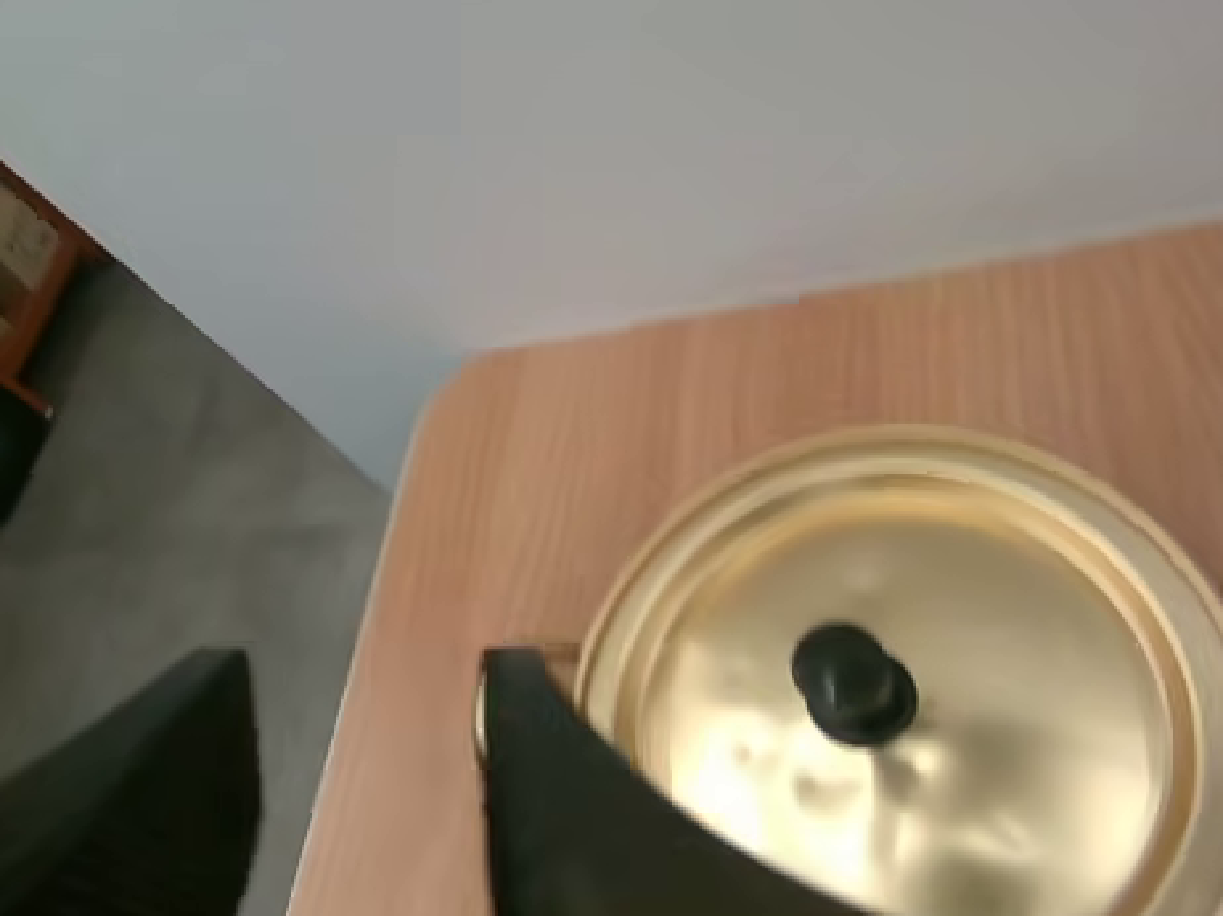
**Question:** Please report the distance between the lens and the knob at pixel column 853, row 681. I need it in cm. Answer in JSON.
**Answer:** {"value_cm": 24.9}

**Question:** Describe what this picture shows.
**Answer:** A gripper with dark fingers is above a wooden table, on which sits a round gold lid with a black handle, next to a pale wall.

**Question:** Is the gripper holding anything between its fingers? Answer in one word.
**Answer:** No

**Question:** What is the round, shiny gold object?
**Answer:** It is a lid, like one for a cooking pot.

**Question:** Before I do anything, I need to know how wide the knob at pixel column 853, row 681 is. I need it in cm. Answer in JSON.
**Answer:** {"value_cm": 3.3}

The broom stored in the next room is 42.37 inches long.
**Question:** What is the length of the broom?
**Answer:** 42.37 inches

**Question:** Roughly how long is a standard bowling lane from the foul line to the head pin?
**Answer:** A standard bowling lane is about 60 feet long from the foul line to the head pin.

